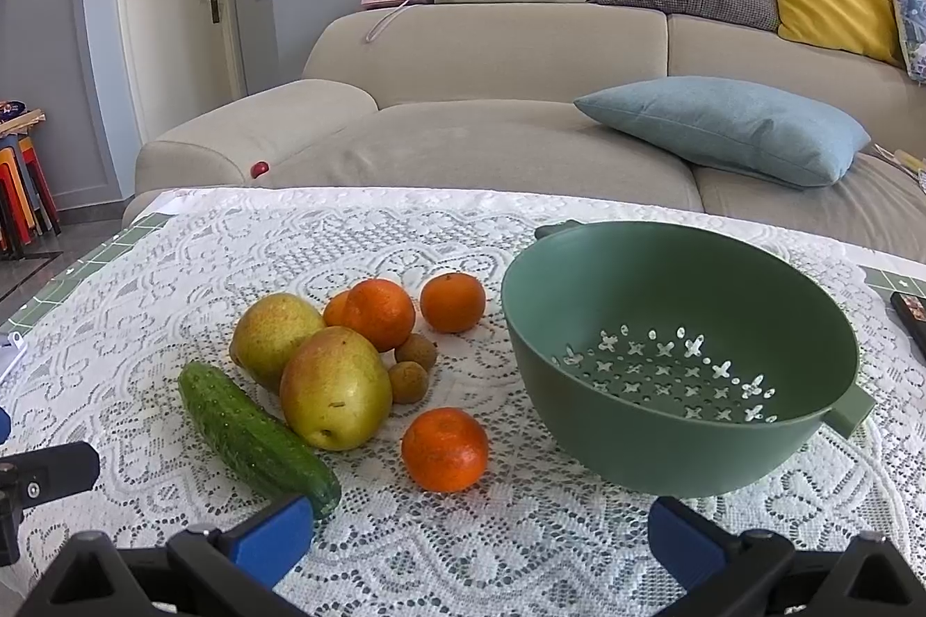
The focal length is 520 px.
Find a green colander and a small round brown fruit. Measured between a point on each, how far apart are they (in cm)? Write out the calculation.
Green colander: at (680, 360), depth ≈ 34.4 cm
Small round brown fruit: at (406, 376), depth ≈ 31.3 cm
Gap across the image ≈ 18.4 cm
Depth gap = 34.4 - 31.3 = 3.1 cm
Straight-line distance = sqrt(gap across the image^2 + depth gap^2) = sqrt(18.4^2 + 3.1^2) = 18.7 cm
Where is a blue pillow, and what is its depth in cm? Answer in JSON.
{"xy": [730, 125], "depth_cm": 64.4}
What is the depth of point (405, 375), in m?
0.313
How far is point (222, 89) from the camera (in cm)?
245.6
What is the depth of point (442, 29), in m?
1.145
